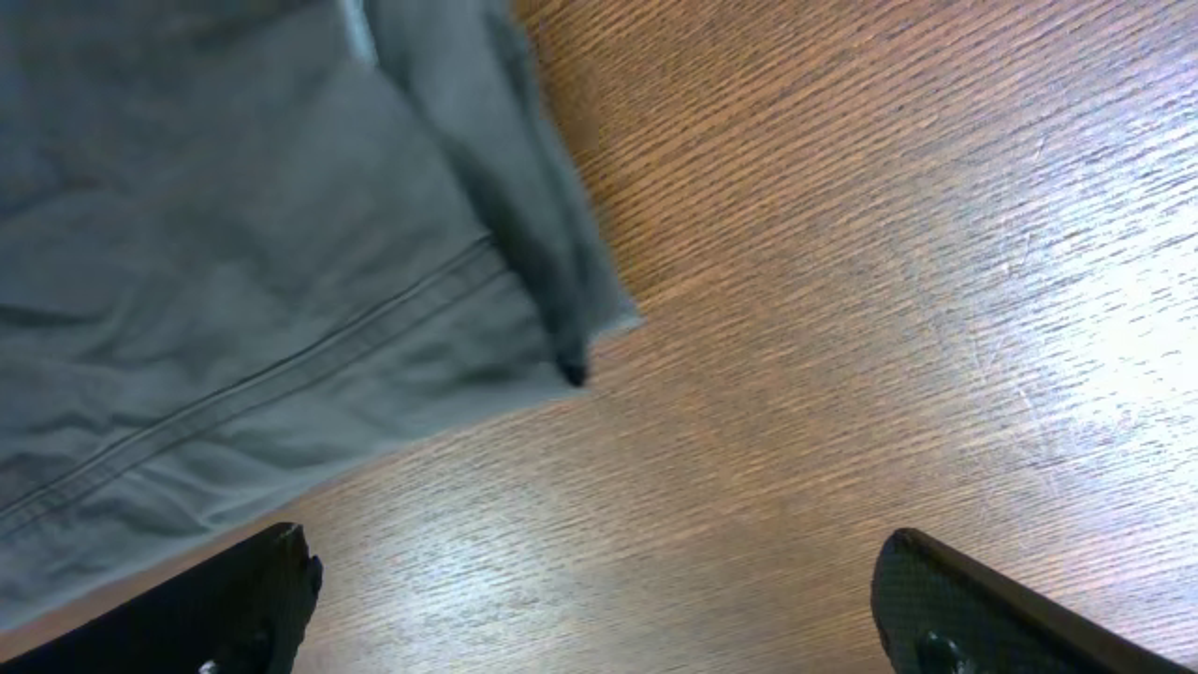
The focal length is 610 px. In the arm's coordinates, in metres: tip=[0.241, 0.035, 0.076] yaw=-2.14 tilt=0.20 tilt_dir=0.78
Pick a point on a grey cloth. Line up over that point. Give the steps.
Grey cloth: at (309, 281)
Going straight down, the gripper lands at: (655, 340)
Gap right in the image ≈ -0.108 m
Gap up in the image ≈ 0.011 m
Image right, in the arm's axes = (cos(yaw), sin(yaw)) = (cos(-2.14), sin(-2.14)) = (-0.539, -0.842)
Image up, in the arm's axes = (-sin(yaw), cos(yaw)) = (0.842, -0.539)
Move = gap right × image right + gap up × image up = -0.108 × (-0.539, -0.842) + 0.011 × (0.842, -0.539) = (0.067, 0.085) m
Target = tip + move = (0.241, 0.035) + (0.067, 0.085) = (0.308, 0.120) m
Length of the move = √(0.067² + 0.085²) = 0.108 m
Already lined up (within 0.02 m)? 0.108 ≥ 0.02, so no
